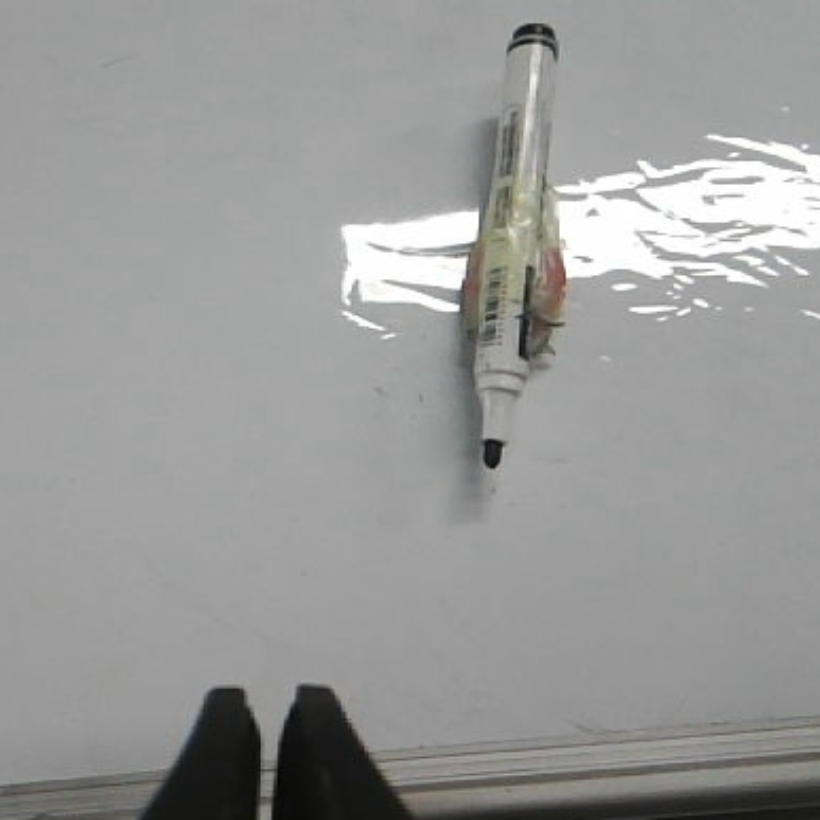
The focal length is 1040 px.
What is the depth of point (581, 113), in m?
0.337
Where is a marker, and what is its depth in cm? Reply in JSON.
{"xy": [513, 276], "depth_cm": 29.5}
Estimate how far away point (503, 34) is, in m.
0.348
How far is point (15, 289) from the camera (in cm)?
33.2
